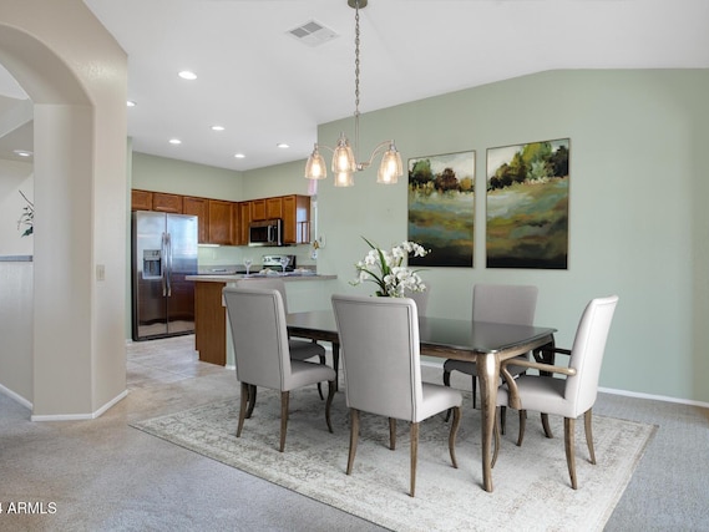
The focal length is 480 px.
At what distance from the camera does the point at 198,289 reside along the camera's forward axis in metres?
5.28

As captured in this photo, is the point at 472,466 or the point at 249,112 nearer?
the point at 472,466

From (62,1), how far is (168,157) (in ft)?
14.7

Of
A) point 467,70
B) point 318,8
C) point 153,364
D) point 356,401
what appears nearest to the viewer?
point 356,401

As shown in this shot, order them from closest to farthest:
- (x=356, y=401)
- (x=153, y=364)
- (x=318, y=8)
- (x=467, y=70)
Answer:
(x=356, y=401) → (x=318, y=8) → (x=467, y=70) → (x=153, y=364)

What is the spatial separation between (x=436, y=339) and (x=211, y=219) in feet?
20.2

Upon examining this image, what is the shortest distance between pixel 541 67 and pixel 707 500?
335cm

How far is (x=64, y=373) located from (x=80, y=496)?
4.44 feet

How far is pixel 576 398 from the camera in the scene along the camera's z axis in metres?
2.26

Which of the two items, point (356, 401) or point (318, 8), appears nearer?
point (356, 401)

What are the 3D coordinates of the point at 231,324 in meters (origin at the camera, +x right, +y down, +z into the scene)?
(-0.75, 0.36, 2.96)

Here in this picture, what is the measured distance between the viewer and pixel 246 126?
5765mm

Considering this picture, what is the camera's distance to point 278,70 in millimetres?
4162

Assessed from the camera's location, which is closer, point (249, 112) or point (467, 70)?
point (467, 70)

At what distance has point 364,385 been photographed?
2.35 m

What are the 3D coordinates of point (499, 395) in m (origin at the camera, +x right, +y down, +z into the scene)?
(0.74, 0.66, 2.44)

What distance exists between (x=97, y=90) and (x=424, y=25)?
7.68 ft

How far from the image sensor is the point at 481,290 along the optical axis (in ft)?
11.6

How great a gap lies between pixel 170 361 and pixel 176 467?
113 inches

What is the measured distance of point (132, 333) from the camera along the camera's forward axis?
6.52m

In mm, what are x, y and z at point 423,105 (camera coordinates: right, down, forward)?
(702, -1641, 4890)

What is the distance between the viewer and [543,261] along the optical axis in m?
4.12

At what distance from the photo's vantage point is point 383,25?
3.38 meters
